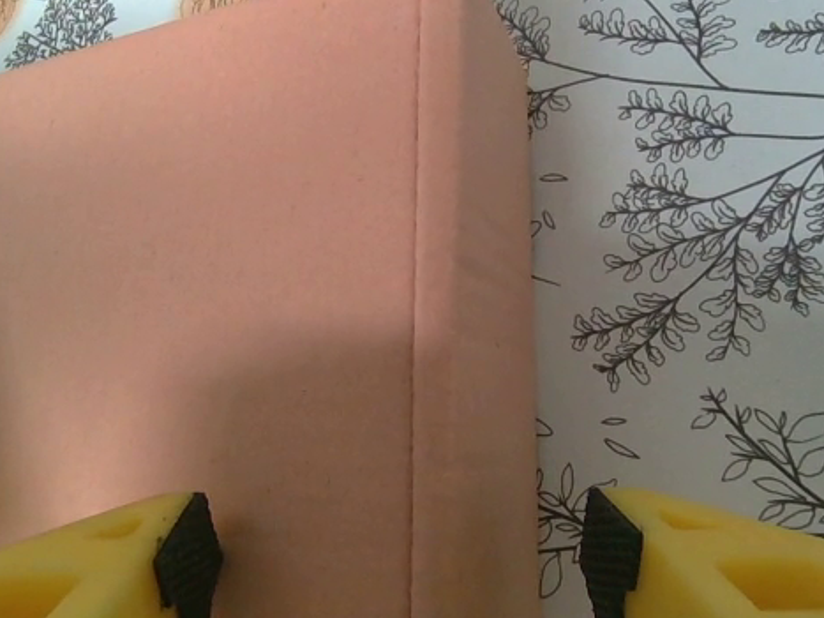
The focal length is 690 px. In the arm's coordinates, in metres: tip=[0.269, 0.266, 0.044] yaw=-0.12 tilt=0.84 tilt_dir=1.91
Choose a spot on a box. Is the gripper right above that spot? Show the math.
Box: pixel (207, 253)
Where the gripper would land: (400, 523)
Gap right in the picture ≈ -0.026 m
Gap up in the picture ≈ 0.039 m
Picture right, in the arm's axes = (cos(yaw), sin(yaw)) = (cos(-0.12), sin(-0.12)) = (0.993, -0.120)
Picture up, in the arm's axes = (-sin(yaw), cos(yaw)) = (0.120, 0.993)
Move = gap right × picture right + gap up × picture up = -0.026 × (0.993, -0.120) + 0.039 × (0.120, 0.993) = (-0.021, 0.042) m
New position = tip + move = (0.269, 0.266) + (-0.021, 0.042) = (0.248, 0.308) m
Length of the move = √((-0.021)² + 0.042²) = 0.047 m
Lined up (within 0.02 m)? 0.047 ≥ 0.02, so no
